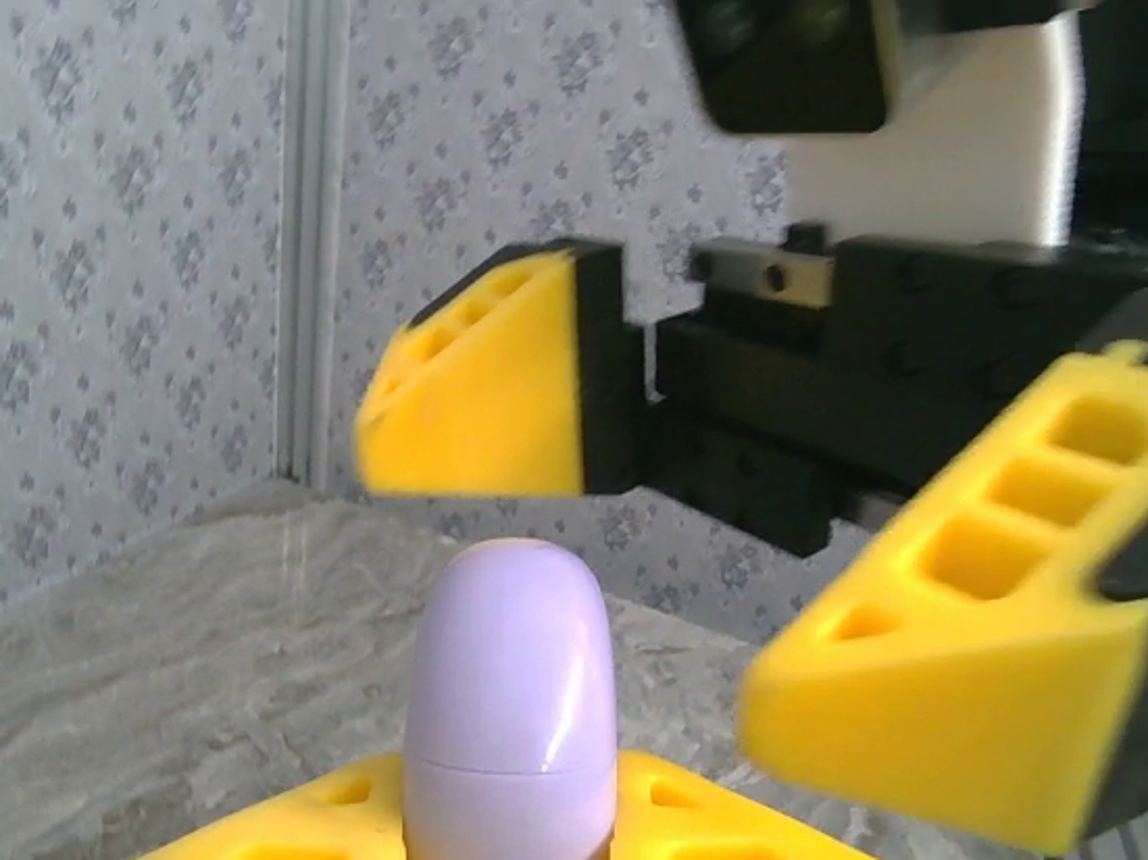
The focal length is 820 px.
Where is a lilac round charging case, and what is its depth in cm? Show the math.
Position in the image: (513, 702)
Endpoints: (405, 768), (615, 768)
Size in the image = 615 - 405 = 210 px
Real size ≈ 1.9 cm
Depth = focal length × real size / size in the image = 820 × 1.9 / 210 = 7.4 cm
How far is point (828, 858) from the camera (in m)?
0.067
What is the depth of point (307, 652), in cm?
60.1
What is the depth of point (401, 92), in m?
0.730
